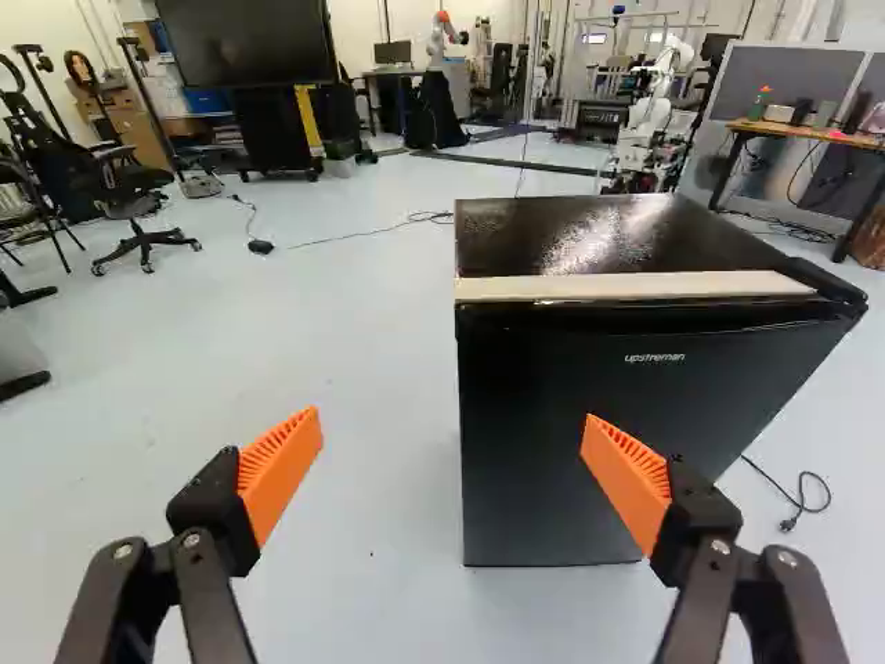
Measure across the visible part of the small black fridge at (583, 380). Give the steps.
Physical size ≈ 44.6 cm
Endpoints: (460, 384), (812, 373)
Size in pixels = √((812 - 460)² + (384 - 373)²) = 352 px
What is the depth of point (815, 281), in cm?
38.0
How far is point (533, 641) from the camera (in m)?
0.718
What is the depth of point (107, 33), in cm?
338.1
